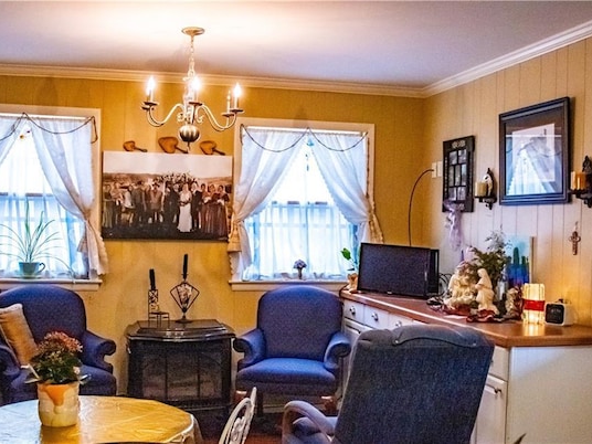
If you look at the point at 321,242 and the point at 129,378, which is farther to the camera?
the point at 321,242

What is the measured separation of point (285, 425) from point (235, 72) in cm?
274

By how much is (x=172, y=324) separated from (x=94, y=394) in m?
0.82

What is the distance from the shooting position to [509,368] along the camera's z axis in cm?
338

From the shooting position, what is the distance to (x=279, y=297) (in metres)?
5.15

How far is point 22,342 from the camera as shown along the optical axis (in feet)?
14.5

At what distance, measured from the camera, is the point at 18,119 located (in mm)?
5004

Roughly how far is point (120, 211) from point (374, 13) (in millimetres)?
2484

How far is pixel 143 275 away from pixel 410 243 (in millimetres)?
2144

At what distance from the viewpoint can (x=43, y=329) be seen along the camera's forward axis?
472 centimetres

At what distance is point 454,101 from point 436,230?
987 millimetres

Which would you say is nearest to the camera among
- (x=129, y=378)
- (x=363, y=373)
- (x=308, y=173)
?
(x=363, y=373)

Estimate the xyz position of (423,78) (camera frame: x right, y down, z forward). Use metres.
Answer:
(0.95, -1.06, 5.25)

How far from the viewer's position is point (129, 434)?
2774 millimetres

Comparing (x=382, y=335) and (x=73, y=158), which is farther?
(x=73, y=158)

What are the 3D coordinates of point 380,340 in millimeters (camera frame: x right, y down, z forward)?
(334, 470, 2798)

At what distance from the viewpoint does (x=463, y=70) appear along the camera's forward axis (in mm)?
4915

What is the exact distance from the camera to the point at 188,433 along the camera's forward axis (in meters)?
2.87

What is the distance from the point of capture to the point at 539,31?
388 cm

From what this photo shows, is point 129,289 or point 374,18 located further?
point 129,289

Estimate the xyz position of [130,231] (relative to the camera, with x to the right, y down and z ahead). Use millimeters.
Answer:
(-1209, 69, 5144)

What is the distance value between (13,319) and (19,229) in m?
0.85

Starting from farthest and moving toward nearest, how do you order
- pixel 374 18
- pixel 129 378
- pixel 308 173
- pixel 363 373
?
pixel 308 173
pixel 129 378
pixel 374 18
pixel 363 373
